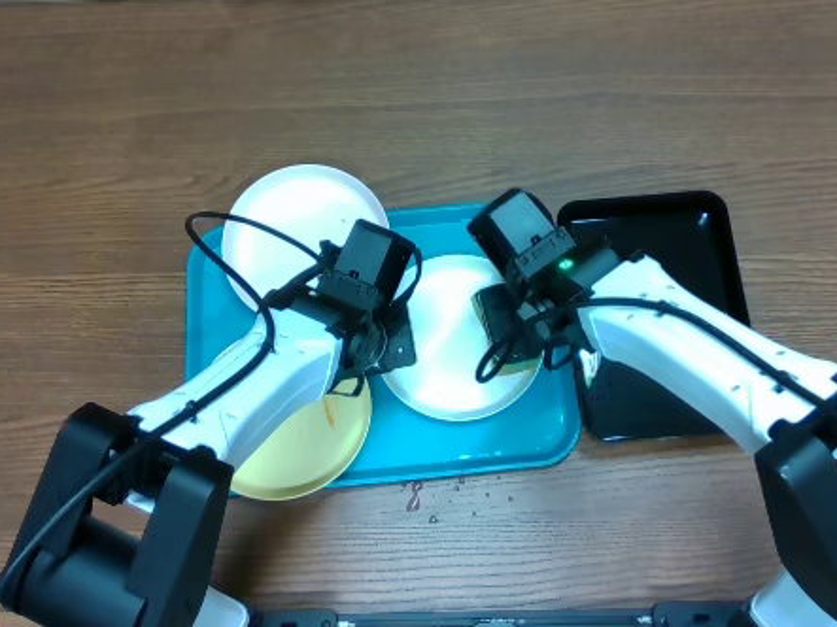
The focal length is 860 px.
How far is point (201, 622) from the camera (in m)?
0.594
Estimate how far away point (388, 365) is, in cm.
81.6
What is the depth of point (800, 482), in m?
0.435
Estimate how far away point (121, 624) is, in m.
0.440
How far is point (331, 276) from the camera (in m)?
0.705
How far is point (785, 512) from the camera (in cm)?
46.4
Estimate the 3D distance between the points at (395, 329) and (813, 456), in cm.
44.6
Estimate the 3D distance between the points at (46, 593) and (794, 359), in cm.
42.6
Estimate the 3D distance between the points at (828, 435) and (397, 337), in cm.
42.5
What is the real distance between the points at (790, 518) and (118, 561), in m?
0.359
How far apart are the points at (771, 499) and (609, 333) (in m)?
0.159
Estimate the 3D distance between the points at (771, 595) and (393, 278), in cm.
37.8
